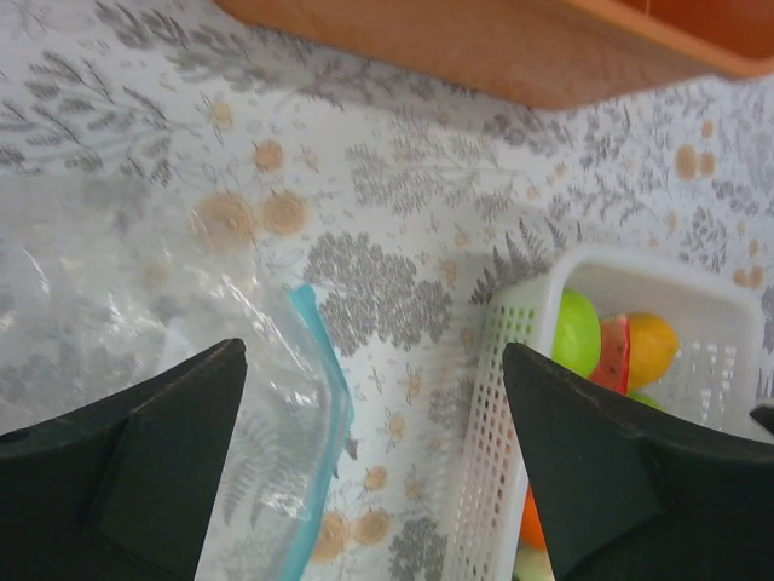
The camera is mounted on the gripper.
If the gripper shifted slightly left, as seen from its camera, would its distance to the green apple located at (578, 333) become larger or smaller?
Larger.
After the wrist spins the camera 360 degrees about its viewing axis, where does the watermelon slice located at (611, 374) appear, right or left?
Right.
